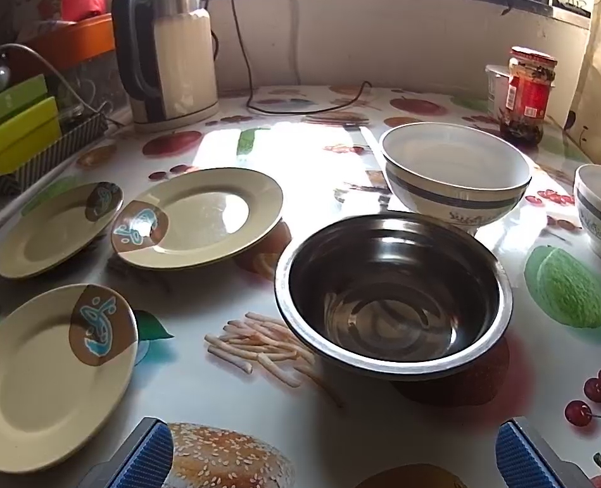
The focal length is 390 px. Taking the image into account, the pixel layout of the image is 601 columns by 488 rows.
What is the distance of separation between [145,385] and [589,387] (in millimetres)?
265

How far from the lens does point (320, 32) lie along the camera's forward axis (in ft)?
2.203

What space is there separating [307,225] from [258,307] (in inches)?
3.80

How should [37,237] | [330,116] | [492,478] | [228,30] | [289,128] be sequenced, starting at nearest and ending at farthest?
[492,478], [37,237], [289,128], [330,116], [228,30]

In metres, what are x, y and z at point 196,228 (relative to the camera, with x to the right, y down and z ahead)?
(-0.086, -0.015, 0.313)

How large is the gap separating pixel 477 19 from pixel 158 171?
61.0 centimetres

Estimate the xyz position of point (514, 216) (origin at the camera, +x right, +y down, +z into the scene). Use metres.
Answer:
(0.195, -0.032, 0.321)

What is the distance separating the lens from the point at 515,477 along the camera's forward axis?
79 mm

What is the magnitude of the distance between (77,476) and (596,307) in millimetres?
354

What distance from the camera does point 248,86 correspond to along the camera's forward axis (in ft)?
2.434

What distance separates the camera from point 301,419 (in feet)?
0.593

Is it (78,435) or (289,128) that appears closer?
(78,435)

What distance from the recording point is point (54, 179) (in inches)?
20.18

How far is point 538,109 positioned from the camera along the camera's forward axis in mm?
440

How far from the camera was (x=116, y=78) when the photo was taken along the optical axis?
713 mm

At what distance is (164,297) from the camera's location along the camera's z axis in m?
0.261

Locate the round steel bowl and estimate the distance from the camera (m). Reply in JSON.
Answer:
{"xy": [394, 304], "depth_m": 0.235}

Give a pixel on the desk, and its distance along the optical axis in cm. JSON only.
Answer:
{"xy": [459, 435], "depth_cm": 16.4}

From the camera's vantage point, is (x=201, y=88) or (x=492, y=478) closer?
(x=492, y=478)
